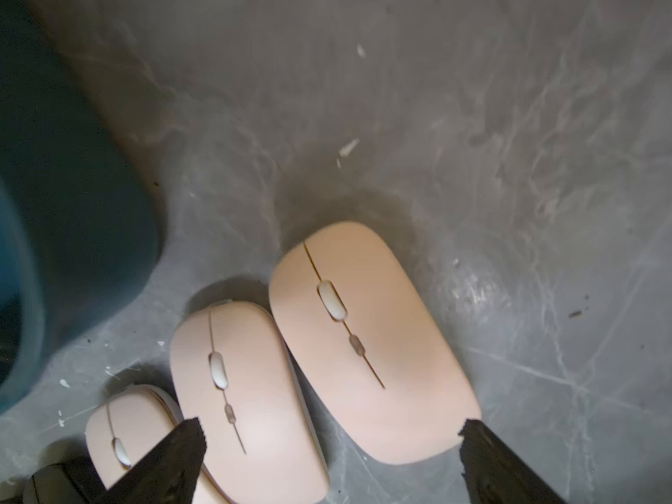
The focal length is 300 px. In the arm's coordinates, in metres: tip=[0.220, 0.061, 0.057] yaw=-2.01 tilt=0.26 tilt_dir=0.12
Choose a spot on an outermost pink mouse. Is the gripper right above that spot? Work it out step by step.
Outermost pink mouse: pixel (369, 343)
Spot straight below the gripper: (332, 378)
Offset right in the image ≈ 0.014 m
Offset up in the image ≈ 0.017 m
Image right, in the arm's axes = (cos(yaw), sin(yaw)) = (cos(-2.01), sin(-2.01)) = (-0.425, -0.905)
Image up, in the arm's axes = (-sin(yaw), cos(yaw)) = (0.905, -0.425)
Move = offset right · image right + offset up · image up = 0.014 · (-0.425, -0.905) + 0.017 · (0.905, -0.425) = (0.009, -0.020) m
Goal = tip + move = (0.220, 0.061) + (0.009, -0.020) = (0.229, 0.041) m
Distance to move = √(0.009² + (-0.020)²) = 0.022 m
Lined up (within 0.02 m)? 0.022 ≥ 0.02, so no
